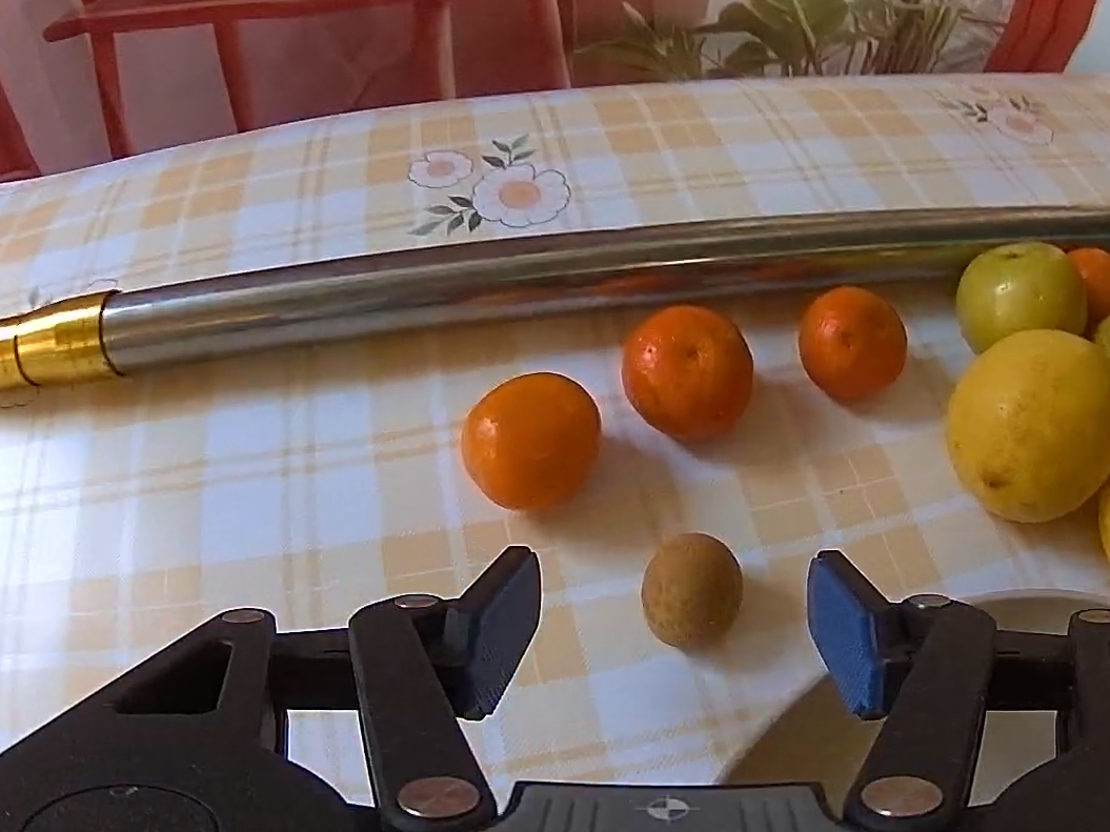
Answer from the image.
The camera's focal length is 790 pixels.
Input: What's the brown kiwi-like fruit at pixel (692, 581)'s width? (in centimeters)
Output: Approximately 2.5 cm.
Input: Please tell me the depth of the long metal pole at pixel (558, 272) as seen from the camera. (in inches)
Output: 9.6 in, roughly.
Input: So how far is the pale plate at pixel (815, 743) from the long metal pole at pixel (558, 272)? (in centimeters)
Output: approx 15.7 cm
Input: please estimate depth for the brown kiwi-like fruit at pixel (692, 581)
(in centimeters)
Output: It's about 18.9 cm away.
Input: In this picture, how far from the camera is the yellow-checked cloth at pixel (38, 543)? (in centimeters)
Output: Roughly 18.8 cm from the viewpoint.
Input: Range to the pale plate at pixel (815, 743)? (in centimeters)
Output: Somewhere near 16.6 cm.
